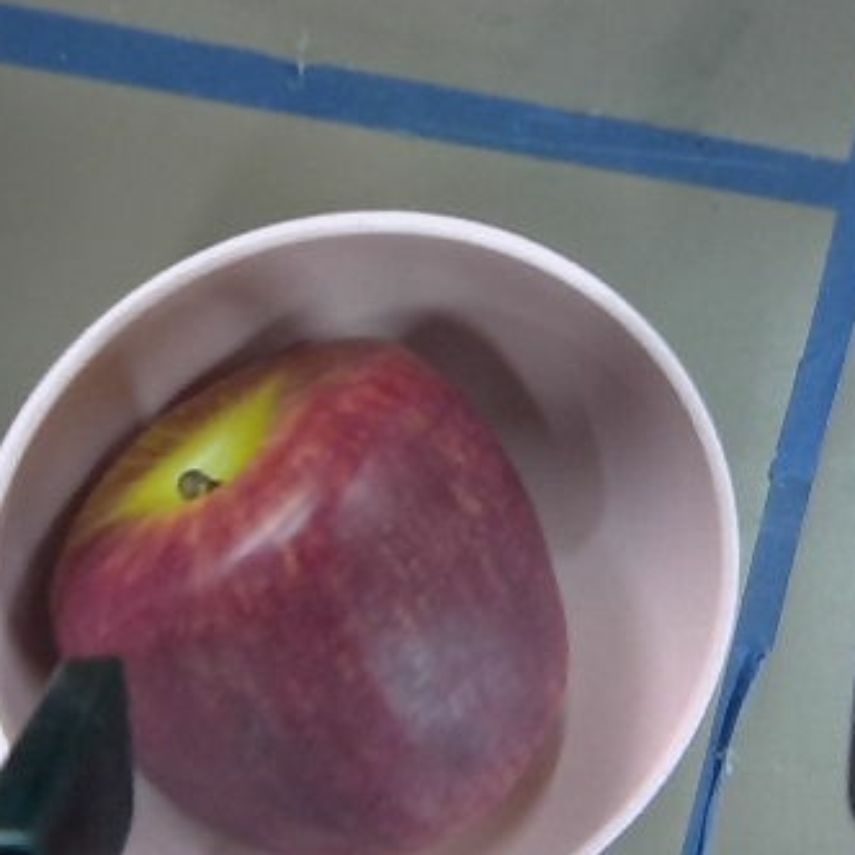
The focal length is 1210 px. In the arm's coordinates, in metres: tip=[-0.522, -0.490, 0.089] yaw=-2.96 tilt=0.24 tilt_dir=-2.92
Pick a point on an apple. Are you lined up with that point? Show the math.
Apple: pixel (307, 560)
Where the gripper would land: (445, 631)
Offset right in the picture ~ -0.020 m
Offset up in the picture ~ 0.013 m
Picture right, in the arm's axes = (cos(yaw), sin(yaw)) = (cos(-2.96), sin(-2.96)) = (-0.984, -0.181)
Picture up, in the arm's axes = (-sin(yaw), cos(yaw)) = (0.181, -0.984)
Move = offset right * picture right + offset up * picture up = -0.020 * (-0.984, -0.181) + 0.013 * (0.181, -0.984) = (0.022, -0.009) m
Goal = tip + move = (-0.522, -0.490) + (0.022, -0.009) = (-0.500, -0.499) m
Length of the move = sqrt(0.022**2 + (-0.009)**2) = 0.024 m
Lined up (within 0.02 m)? 0.024 >= 0.02, so no
